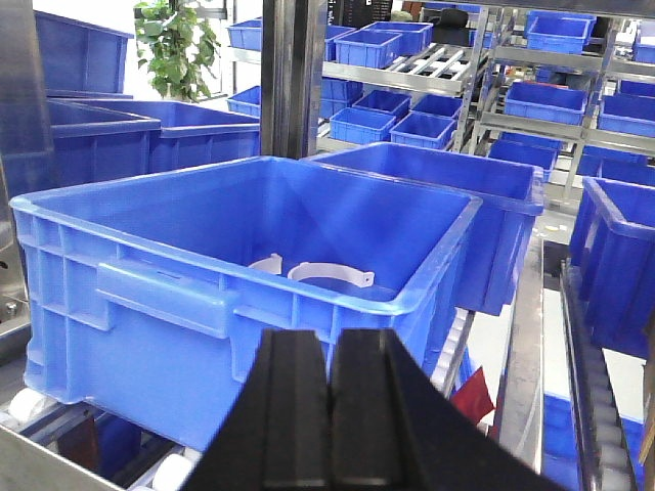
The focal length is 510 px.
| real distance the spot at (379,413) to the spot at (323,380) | 14 mm |
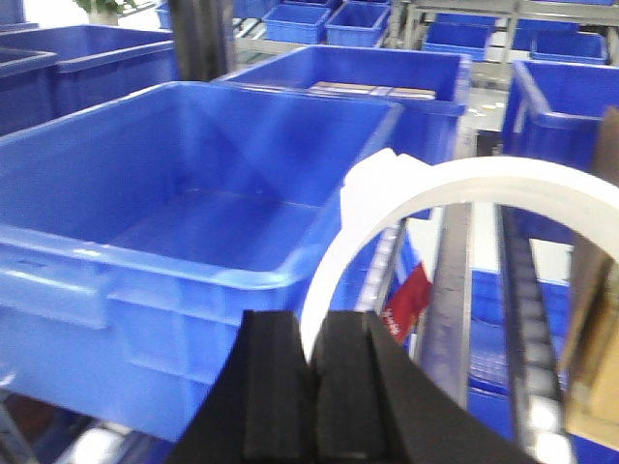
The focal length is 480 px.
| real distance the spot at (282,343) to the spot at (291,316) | 11 mm |
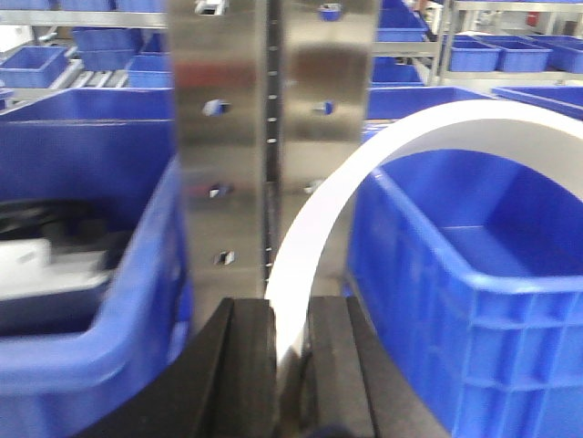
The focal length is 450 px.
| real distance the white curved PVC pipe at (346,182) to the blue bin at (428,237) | 239 mm |
